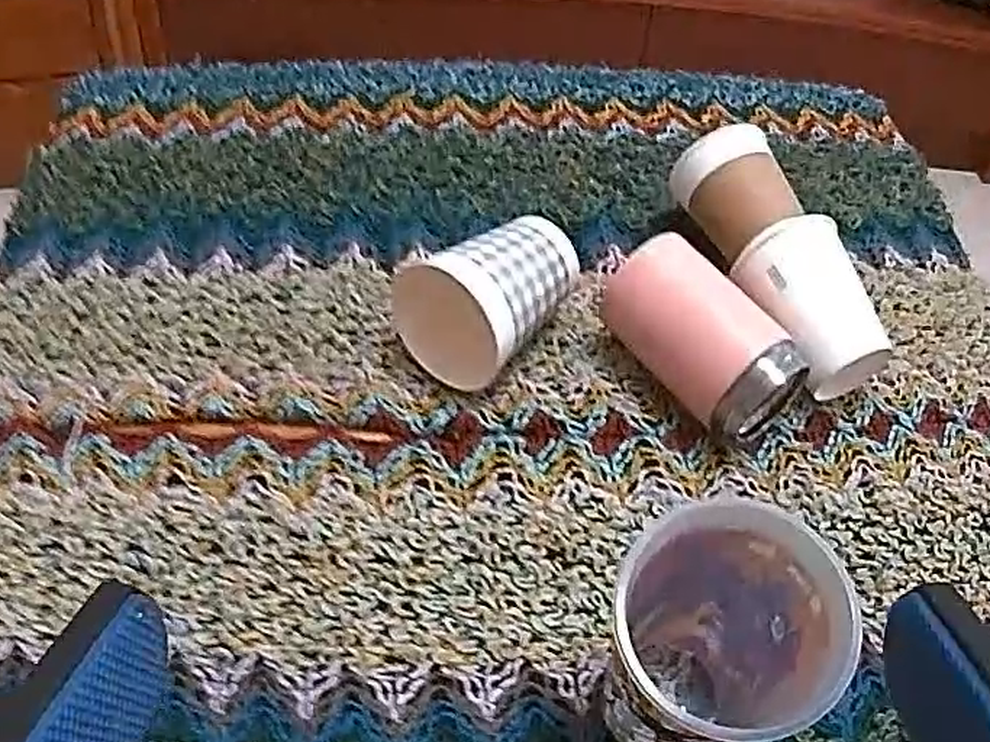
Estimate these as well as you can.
Input: What is the real-world size of the cup at pixel (468, 305) at its longest?
Output: ~10.0 centimeters
Input: Before I do anything, I need to know how wide the cup at pixel (468, 305) is.
Output: ~6.2 centimeters
Input: Along the viewing direction, how far away is the cup at pixel (468, 305)?
Output: ~42.6 centimeters
